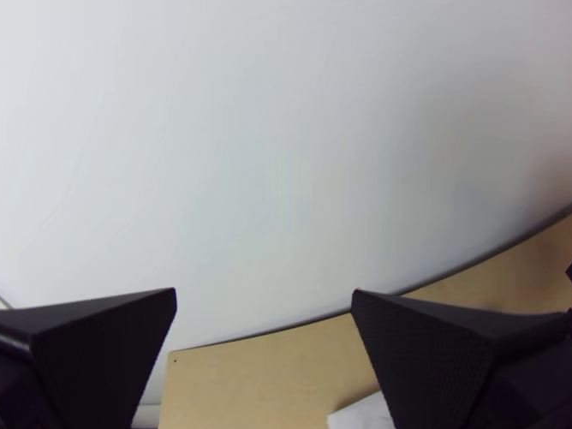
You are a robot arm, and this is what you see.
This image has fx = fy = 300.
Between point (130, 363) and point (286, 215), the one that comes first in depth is point (130, 363).
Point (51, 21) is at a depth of 8.8 inches.
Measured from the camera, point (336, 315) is 22.9 inches away.
